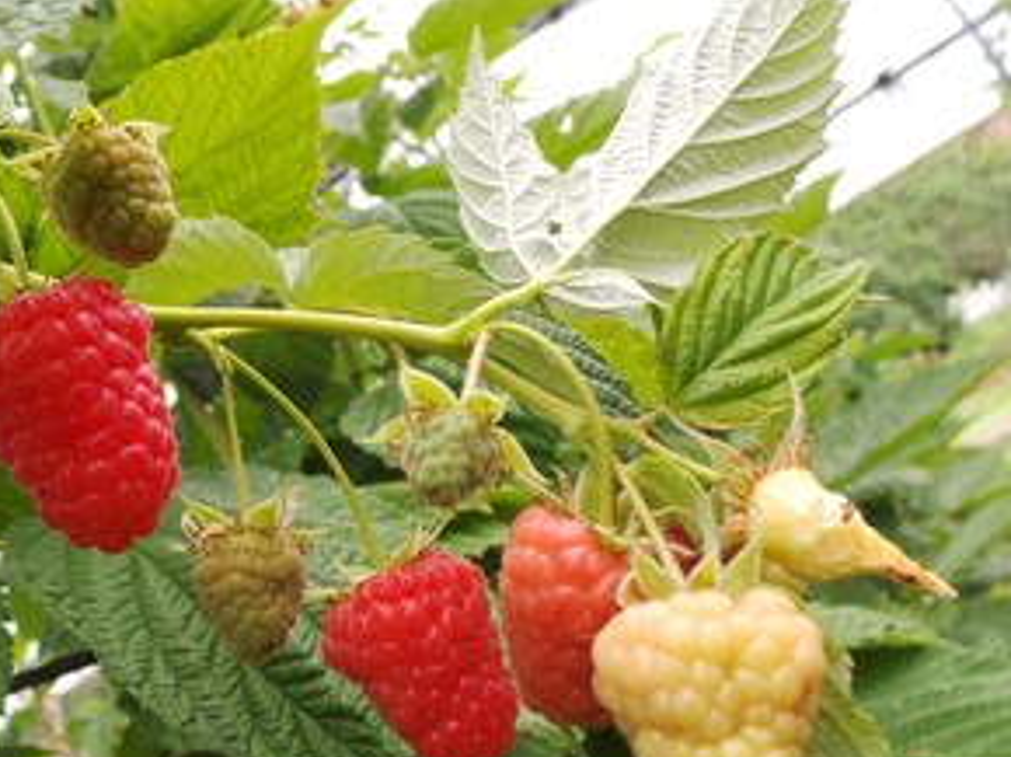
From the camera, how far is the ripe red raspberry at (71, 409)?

about 23.7 cm

